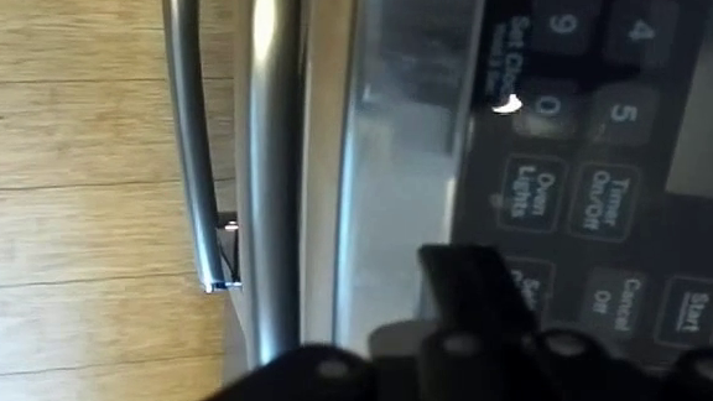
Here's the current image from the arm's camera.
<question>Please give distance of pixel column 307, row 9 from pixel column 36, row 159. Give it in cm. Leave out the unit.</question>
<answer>94.0</answer>
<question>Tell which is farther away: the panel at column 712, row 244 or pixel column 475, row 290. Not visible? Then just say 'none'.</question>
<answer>panel at column 712, row 244</answer>
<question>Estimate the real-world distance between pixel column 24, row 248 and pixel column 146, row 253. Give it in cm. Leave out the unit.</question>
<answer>15.8</answer>
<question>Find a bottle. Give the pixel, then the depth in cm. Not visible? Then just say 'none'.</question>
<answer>none</answer>
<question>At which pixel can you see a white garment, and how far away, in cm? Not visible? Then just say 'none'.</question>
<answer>none</answer>
